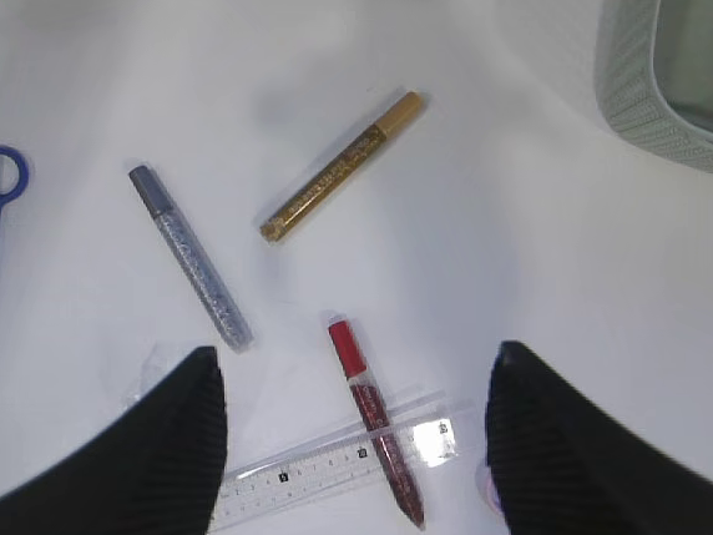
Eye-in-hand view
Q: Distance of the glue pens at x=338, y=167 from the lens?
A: 37.5 centimetres.
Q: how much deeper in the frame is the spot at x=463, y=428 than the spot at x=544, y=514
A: 29.0 centimetres.
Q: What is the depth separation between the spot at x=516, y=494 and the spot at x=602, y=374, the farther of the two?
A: 27.8 centimetres.
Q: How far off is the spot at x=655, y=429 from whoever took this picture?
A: 38.2 centimetres.
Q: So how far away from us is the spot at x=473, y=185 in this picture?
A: 38.5 centimetres.
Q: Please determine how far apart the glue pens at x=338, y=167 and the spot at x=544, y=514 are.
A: 30.1 centimetres.
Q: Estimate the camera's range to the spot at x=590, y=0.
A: 38.5 centimetres.
